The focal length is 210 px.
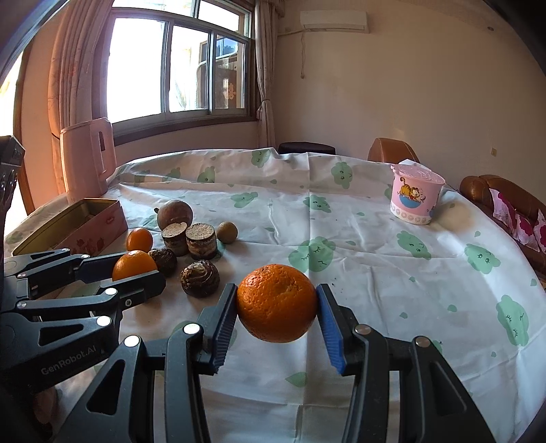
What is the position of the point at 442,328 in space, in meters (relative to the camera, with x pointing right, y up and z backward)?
(0.152, -0.086, -0.131)

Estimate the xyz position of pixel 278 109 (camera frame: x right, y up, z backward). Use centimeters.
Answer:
(4.4, 155.0, -225.6)

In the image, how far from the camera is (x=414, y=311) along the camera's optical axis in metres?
0.154

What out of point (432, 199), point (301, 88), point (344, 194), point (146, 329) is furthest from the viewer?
point (301, 88)

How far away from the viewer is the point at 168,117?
1.256 metres

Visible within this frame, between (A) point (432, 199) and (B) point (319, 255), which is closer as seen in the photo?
(B) point (319, 255)

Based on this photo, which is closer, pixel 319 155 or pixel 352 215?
pixel 352 215

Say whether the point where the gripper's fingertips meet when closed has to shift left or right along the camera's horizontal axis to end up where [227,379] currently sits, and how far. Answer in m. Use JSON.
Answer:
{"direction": "left", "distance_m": 0.032}

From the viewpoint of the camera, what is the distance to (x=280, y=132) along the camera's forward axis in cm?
239.3

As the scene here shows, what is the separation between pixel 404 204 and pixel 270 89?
233.5 centimetres

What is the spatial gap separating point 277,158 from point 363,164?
18.4cm

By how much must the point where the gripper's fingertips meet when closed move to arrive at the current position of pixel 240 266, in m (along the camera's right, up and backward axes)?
(-0.037, 0.005, -0.080)

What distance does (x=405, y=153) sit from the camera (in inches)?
42.68

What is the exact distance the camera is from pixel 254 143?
226.6 cm

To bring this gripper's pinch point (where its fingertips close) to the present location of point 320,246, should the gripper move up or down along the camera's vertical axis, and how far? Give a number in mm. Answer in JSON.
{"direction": "up", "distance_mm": 23}

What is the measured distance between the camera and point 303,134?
90.55 inches

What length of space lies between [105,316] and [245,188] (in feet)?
1.135

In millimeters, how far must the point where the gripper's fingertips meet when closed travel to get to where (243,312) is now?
34

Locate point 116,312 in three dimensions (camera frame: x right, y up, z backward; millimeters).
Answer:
(-83, -41, -81)

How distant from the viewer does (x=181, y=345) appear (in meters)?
0.064

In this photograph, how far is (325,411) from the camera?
8.9cm

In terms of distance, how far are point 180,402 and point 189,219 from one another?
229 millimetres

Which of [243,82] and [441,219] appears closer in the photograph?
[441,219]

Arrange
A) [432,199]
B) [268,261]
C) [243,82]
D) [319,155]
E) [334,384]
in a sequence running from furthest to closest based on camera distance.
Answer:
[243,82]
[319,155]
[432,199]
[268,261]
[334,384]

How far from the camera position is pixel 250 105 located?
2035mm

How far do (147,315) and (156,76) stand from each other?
5.620ft

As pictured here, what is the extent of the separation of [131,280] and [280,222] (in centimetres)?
20.9
